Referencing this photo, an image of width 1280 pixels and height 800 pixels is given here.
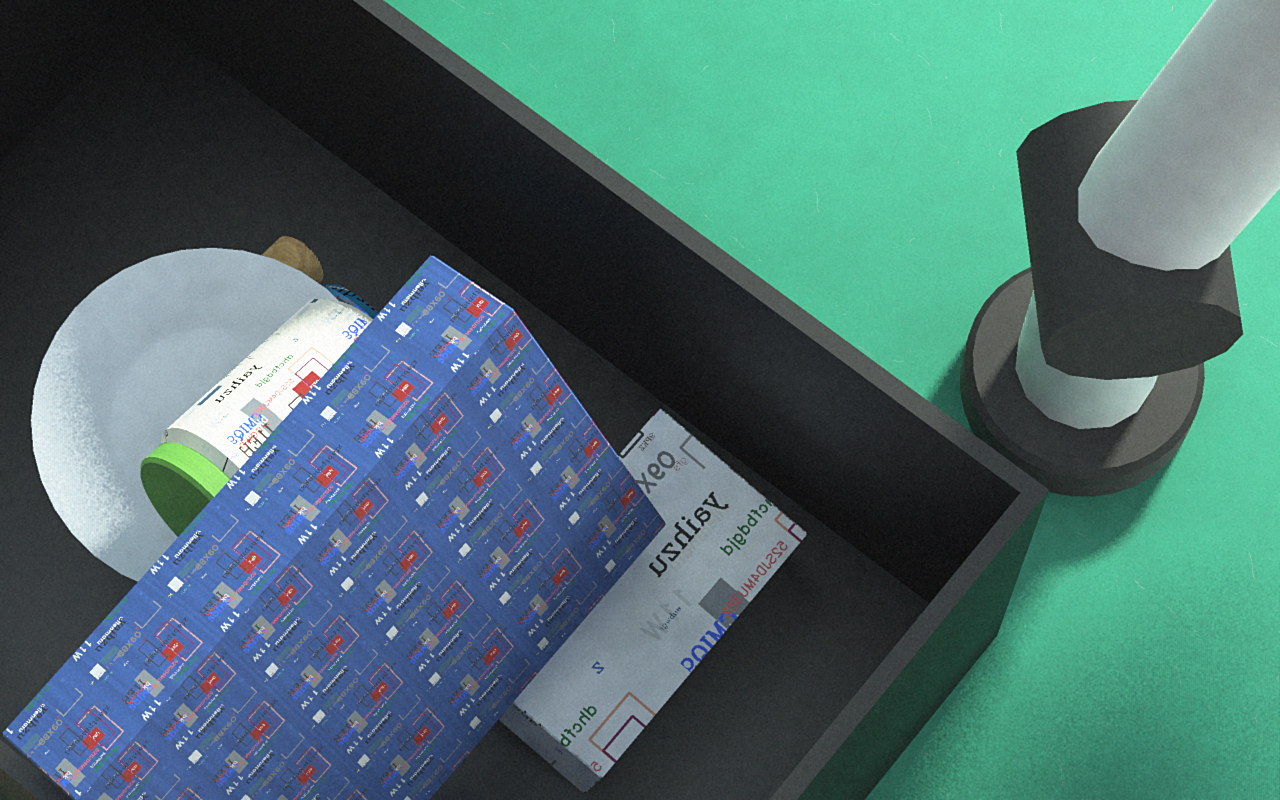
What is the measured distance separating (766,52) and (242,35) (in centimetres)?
29.6

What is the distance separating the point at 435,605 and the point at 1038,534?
14.86 inches

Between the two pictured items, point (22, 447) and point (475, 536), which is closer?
point (475, 536)

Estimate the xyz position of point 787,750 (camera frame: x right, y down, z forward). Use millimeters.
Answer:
(76, 180, 1658)

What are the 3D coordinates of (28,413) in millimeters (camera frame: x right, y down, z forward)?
(-327, 7, 1725)

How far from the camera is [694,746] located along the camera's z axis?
5.441ft

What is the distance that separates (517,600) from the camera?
5.018 feet

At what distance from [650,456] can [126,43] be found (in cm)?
41.0

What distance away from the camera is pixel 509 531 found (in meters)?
1.50

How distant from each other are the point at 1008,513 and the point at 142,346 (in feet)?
1.51

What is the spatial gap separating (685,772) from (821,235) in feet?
1.03

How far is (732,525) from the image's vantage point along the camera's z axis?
5.363ft

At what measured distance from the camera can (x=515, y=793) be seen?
1649 millimetres

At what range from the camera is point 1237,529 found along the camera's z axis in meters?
1.71

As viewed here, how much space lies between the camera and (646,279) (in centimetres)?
159.8

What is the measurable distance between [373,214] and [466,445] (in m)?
0.35

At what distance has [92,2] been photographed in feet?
5.75

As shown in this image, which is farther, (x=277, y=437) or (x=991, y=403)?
(x=991, y=403)

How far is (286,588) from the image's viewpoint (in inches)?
55.20

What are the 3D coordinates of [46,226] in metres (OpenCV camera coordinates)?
(-0.325, -0.095, 1.766)
